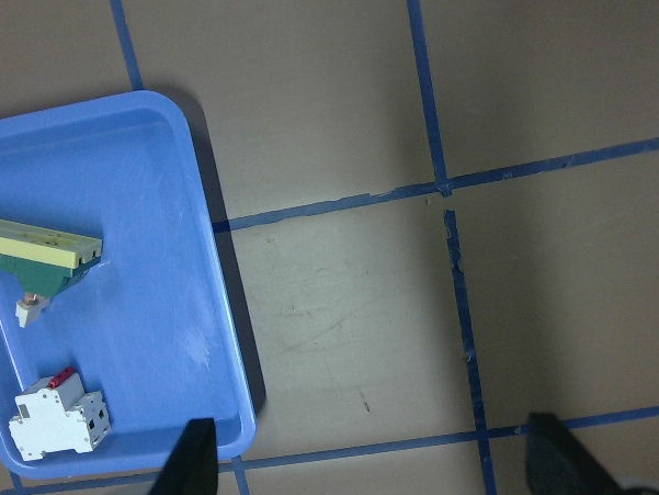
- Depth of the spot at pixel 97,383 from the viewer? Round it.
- 50cm.
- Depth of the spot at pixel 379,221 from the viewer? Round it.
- 44cm.
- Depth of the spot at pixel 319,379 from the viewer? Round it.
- 48cm.
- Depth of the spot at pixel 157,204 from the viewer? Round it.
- 45cm.
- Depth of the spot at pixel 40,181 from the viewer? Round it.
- 46cm.
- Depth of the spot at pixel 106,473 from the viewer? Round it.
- 52cm.
